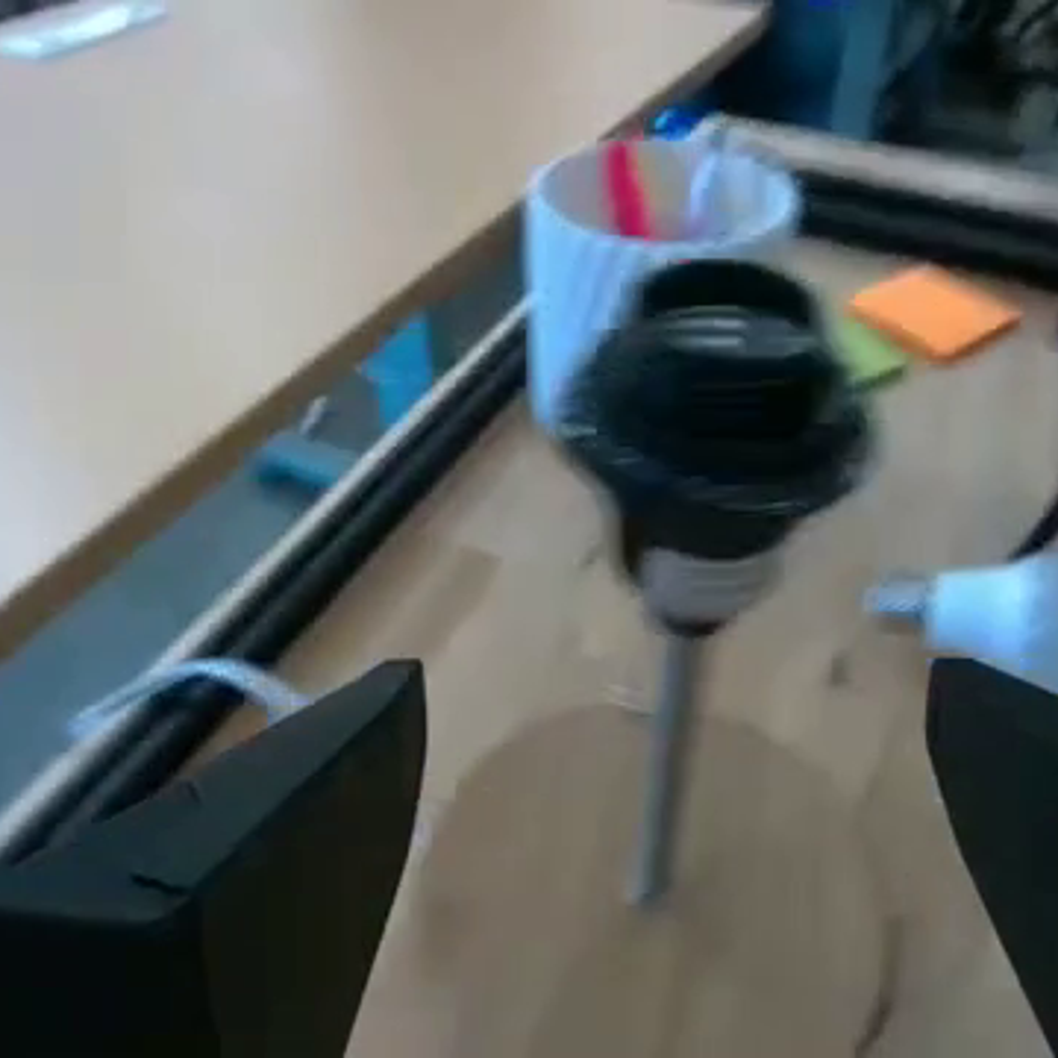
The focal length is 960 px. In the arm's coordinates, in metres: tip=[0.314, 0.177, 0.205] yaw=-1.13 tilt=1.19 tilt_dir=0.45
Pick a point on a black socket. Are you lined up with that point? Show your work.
Black socket: pixel (721, 383)
Where the gripper would land if lowered vertically: below the picture
Offset right in the picture ≈ 0.008 m
Offset up in the picture ≈ 0.052 m
Picture right, in the arm's axes = (cos(yaw), sin(yaw)) = (cos(-1.13), sin(-1.13)) = (0.427, -0.904)
Picture up, in the arm's axes = (-sin(yaw), cos(yaw)) = (0.904, 0.427)
Move = offset right × picture right + offset up × picture up = 0.008 × (0.427, -0.904) + 0.052 × (0.904, 0.427) = (0.050, 0.015) m
Goal = tip + move = (0.314, 0.177) + (0.050, 0.015) = (0.364, 0.192) m
Distance to move = √(0.050² + 0.015²) = 0.052 m
Lined up (within 0.02 m)? 0.052 ≥ 0.02, so no
